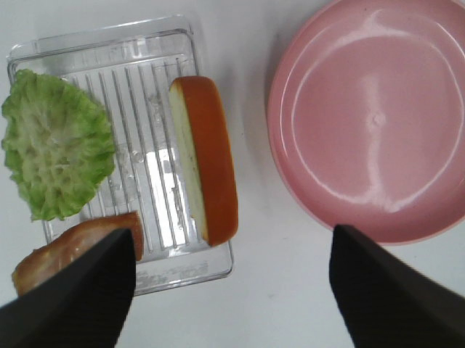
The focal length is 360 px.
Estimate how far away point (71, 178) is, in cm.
29.5
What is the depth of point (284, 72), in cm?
29.8
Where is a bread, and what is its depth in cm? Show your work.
Pixel: (207, 159)
Endpoints: (191, 76), (221, 243)
Apparent size = √((221 - 191)² + (243 - 76)²) = 170 px
True size ≈ 9.3 cm
Depth = focal length · true size / apparent size = 360 · 9.3 / 170 = 19.7 cm
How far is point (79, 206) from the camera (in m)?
0.300
